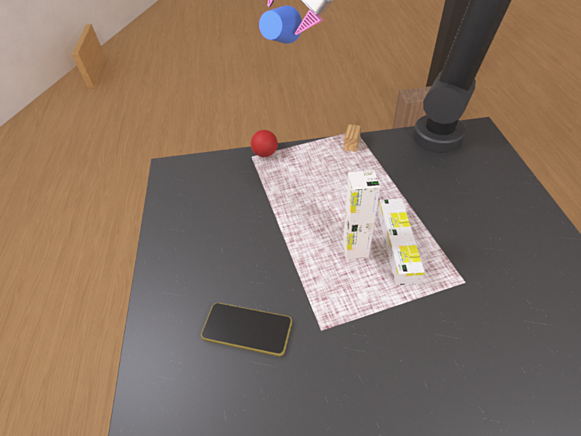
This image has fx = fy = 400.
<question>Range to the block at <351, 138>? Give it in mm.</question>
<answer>The block at <351, 138> sits about 944 mm away.</answer>
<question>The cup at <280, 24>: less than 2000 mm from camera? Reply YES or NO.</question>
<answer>YES</answer>
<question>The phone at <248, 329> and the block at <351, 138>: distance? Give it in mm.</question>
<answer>Looks like 513 mm.</answer>
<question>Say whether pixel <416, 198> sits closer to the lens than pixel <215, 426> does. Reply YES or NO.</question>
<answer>NO</answer>
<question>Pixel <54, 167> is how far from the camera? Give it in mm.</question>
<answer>That's 2297 mm.</answer>
